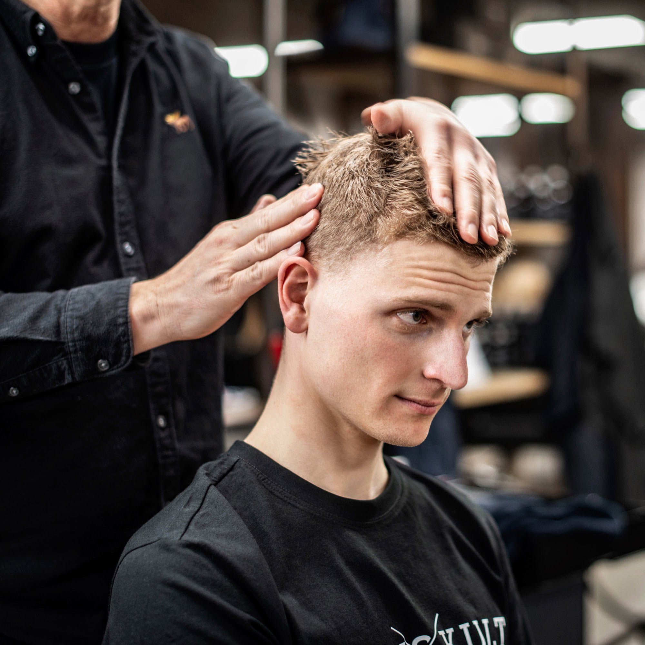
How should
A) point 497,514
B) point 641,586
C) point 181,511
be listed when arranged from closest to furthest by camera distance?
point 181,511 → point 497,514 → point 641,586

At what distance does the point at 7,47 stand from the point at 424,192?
0.77 metres

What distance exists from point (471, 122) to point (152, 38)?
3117 mm

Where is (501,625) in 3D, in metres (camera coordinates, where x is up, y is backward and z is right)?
(-0.53, -1.21, 0.31)

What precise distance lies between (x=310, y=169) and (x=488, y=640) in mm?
888

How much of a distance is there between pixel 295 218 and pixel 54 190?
0.43m

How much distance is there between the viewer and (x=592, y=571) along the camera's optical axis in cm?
368

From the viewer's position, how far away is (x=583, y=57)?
4168 millimetres

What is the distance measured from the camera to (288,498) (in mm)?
1114

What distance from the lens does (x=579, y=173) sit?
3551 millimetres

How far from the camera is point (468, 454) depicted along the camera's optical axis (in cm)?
388

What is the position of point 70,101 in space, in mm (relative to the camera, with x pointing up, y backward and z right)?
(401, -1260, -457)

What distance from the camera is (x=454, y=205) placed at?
104cm

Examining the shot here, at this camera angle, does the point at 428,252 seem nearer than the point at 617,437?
Yes

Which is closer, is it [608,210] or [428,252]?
[428,252]

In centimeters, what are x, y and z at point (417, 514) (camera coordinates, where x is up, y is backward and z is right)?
(-35, -127, 17)

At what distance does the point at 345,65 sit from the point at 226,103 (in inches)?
65.9

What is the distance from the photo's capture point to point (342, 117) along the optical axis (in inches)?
133

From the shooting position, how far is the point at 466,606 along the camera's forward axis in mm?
1176

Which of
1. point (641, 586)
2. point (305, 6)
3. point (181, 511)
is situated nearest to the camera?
point (181, 511)

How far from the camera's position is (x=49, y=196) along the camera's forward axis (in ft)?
3.92

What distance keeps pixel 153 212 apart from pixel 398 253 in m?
0.52

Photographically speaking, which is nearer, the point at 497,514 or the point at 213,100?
the point at 213,100
